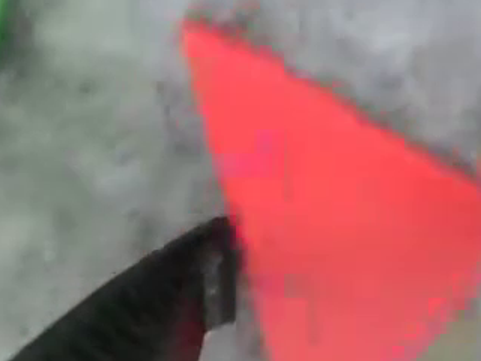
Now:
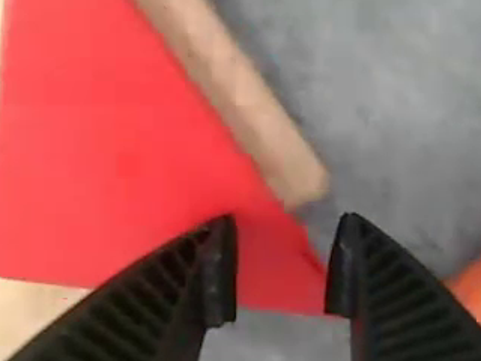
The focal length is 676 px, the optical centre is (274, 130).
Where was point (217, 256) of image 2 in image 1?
on the gripper
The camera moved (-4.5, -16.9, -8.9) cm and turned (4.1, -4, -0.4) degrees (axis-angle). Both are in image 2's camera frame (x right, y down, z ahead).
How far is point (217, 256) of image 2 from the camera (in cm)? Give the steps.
Match in image 1: it moves with the camera, so can't triangulate
Depth ≈ 11.1 cm
